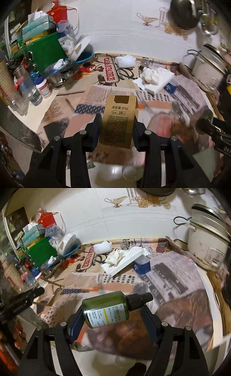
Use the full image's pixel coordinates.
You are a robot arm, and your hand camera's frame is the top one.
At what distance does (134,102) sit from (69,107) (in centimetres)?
26.1

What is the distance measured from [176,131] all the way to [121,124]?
248mm

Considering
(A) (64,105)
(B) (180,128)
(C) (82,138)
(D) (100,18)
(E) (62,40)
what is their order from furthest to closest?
(D) (100,18)
(E) (62,40)
(A) (64,105)
(B) (180,128)
(C) (82,138)

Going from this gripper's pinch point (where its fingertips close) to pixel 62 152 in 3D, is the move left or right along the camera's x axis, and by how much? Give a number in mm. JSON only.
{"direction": "left", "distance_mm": 44}

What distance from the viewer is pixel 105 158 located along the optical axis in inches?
7.02

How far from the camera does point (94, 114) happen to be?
269 mm

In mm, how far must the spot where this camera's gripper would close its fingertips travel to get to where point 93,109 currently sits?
169

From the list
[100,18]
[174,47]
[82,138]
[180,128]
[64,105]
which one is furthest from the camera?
[174,47]

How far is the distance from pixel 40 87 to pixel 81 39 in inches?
11.51

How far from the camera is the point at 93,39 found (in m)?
0.48

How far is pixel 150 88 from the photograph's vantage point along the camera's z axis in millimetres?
327

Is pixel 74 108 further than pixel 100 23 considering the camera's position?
No

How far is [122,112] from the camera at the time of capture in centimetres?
10.0

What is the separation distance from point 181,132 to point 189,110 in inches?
4.92

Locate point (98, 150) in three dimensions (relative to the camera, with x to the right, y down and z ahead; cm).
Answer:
(-4.6, 14.7, 19.3)

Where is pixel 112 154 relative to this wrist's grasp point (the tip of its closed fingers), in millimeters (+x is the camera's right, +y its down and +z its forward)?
(-7, 122, 55)

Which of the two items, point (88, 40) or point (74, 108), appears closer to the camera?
point (74, 108)

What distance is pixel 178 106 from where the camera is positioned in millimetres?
291

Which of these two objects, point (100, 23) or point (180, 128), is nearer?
point (180, 128)

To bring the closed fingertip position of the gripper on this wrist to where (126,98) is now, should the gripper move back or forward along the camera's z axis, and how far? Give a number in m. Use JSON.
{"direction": "back", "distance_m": 0.023}

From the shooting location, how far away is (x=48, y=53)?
1.034 ft

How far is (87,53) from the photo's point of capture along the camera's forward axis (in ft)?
1.68

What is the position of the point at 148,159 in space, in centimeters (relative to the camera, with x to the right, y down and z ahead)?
(2.2, 4.4, 4.4)

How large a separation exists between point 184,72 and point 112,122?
0.61 metres

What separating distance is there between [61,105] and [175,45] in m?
0.71

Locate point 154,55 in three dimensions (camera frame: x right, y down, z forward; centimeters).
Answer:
(25.7, -25.1, 50.6)

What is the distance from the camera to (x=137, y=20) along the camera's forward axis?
0.37 meters
